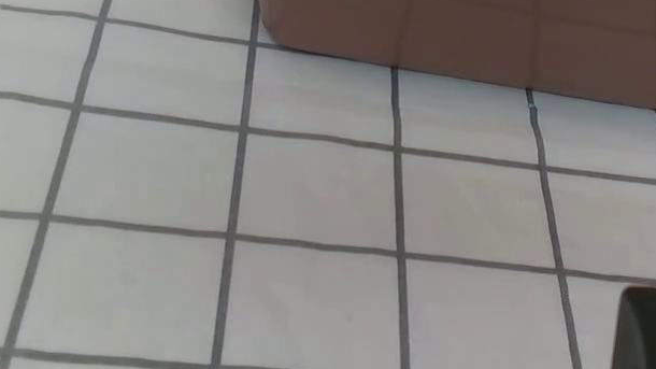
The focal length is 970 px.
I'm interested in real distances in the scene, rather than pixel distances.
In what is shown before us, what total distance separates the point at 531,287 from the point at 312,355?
0.225 feet

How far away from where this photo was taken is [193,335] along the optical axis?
0.25 metres

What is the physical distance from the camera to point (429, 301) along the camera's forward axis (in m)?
0.27

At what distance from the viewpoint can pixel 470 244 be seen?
0.929ft

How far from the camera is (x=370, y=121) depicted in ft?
1.01

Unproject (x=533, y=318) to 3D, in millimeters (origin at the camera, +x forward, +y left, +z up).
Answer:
(270, -57, -37)

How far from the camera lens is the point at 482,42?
297 mm

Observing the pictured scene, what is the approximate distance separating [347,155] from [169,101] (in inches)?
2.23

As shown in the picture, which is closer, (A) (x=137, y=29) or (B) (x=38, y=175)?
(B) (x=38, y=175)

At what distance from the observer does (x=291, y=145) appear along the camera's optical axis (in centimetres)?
29.6

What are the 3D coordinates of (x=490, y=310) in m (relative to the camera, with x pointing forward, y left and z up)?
(0.270, -0.045, -0.035)

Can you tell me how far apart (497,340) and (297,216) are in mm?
65

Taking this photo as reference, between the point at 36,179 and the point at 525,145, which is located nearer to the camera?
the point at 36,179

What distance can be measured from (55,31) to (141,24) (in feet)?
0.09

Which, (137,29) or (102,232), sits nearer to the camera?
(102,232)

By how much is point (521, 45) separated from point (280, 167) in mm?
84

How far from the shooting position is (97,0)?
321 millimetres

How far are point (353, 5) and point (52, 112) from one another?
92 mm

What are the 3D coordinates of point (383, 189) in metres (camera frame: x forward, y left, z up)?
(0.291, -0.017, -0.002)

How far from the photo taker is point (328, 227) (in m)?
0.28

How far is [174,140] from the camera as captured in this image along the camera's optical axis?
28.9 cm
